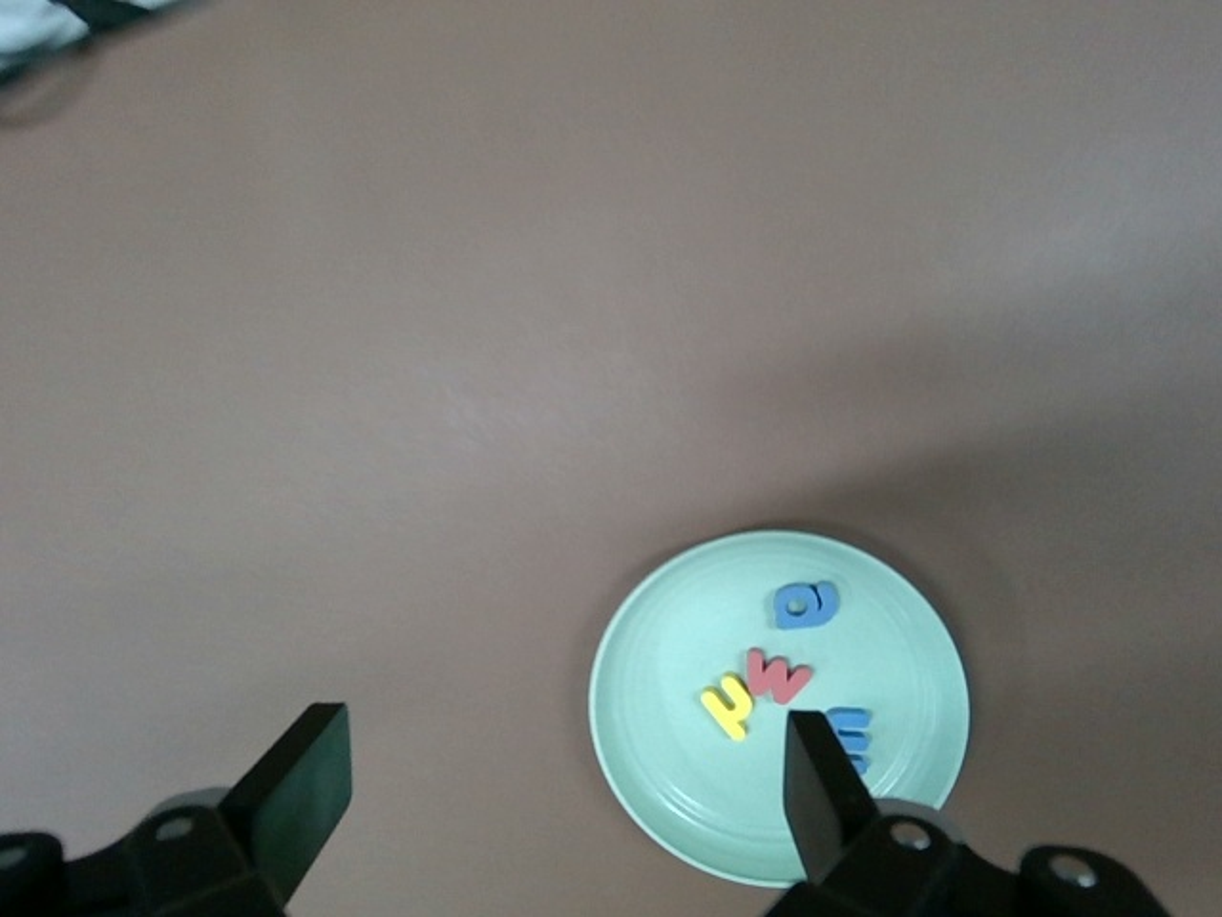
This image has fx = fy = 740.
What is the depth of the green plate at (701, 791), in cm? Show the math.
Actual span: about 19.9 cm
Edges: (610, 784), (936, 614)
Span in pixels = sqrt((936 - 610)^2 + (784 - 614)^2) = 368 px
Distance = focal length * actual span / span in pixels = 740 * 19.9 / 368 = 40.0 cm
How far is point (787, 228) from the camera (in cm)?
39.4
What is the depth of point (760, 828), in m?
0.421
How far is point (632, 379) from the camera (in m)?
0.413
